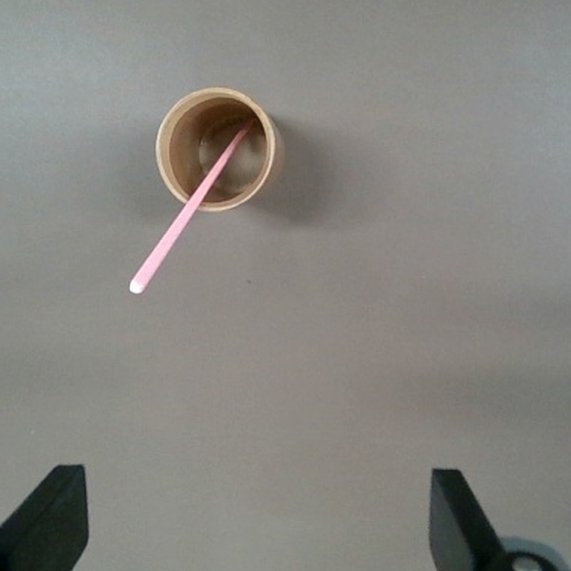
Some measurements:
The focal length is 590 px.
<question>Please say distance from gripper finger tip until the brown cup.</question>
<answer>33.6 centimeters</answer>
